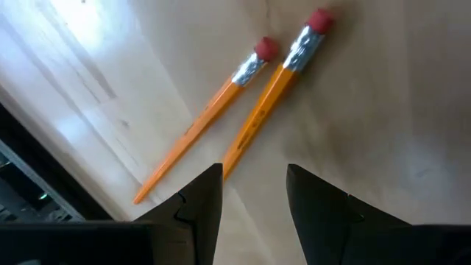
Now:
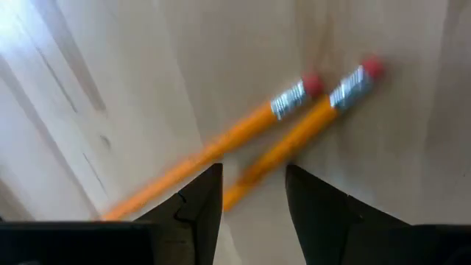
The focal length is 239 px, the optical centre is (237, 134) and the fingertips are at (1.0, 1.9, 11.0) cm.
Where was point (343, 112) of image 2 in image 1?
[299, 71]
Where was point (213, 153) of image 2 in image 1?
[201, 129]
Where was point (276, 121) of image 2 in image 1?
[243, 90]
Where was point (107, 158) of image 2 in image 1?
[131, 138]
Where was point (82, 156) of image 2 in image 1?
[116, 140]
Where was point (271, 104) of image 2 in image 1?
[234, 76]
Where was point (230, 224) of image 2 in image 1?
[237, 187]
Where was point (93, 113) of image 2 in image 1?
[110, 102]
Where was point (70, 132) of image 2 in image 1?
[102, 120]
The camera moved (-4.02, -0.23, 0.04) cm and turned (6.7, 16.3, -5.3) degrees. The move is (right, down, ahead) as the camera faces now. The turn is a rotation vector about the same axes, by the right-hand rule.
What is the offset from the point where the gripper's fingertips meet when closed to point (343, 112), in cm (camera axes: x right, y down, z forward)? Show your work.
In image 1: (299, 71)
Lens distortion: small
With the camera's turn undone = (299, 71) rotated by (-6.7, -16.3, 5.3) degrees = (233, 104)
Parallax in x = 233 − 343 = -110 px
Pixels from centre = 233 − 237 = -4 px
Depth = (focal length × move right − pixels from centre × move ahead) ÷ parallax = (239 × (-4.02) − (-4) × 0.04) ÷ (-110) = (-960.78 − (-0.16)) ÷ (-110) = -960.62 ÷ (-110) = 8.7 cm
Right of the camera = (x − centre x) × depth ÷ focal length = (343 − 237) × 8.7 ÷ 239 = 3.9 cm
Down from the camera = (y − centre y) × depth ÷ focal length = (112 − 134) × 8.7 ÷ 239 = -0.8 cm
From the fingertips = (right, down, depth) − fingertips = (3.9, -0.8, 8.7) − (1.0, 1.9, 11.0) = (2.9, -2.7, -2.3) cm
Is that point where the fingertips would close? no
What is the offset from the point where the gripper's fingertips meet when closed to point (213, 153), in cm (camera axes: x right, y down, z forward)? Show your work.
In image 1: (201, 129)
Lens distortion: small
With the camera's turn undone = (201, 129) rotated by (-6.7, -16.3, 5.3) degrees = (125, 151)
Parallax in x = 125 − 213 = -88 px
Pixels from centre = 125 − 237 = -112 px
Depth = (focal length × move right − pixels from centre × move ahead) ÷ parallax = (239 × (-4.02) − (-112) × 0.04) ÷ (-88) = (-960.78 − (-4.48)) ÷ (-88) = -956.3 ÷ (-88) = 10.9 cm
Right of the camera = (x − centre x) × depth ÷ focal length = (213 − 237) × 10.9 ÷ 239 = -1.1 cm
Down from the camera = (y − centre y) × depth ÷ focal length = (153 − 134) × 10.9 ÷ 239 = 0.9 cm
From the fingertips = (right, down, depth) − fingertips = (-1.1, 0.9, 10.9) − (1.0, 1.9, 11.0) = (-2.1, -1.0, -0.1) cm
Is that point where the fingertips would close? maybe
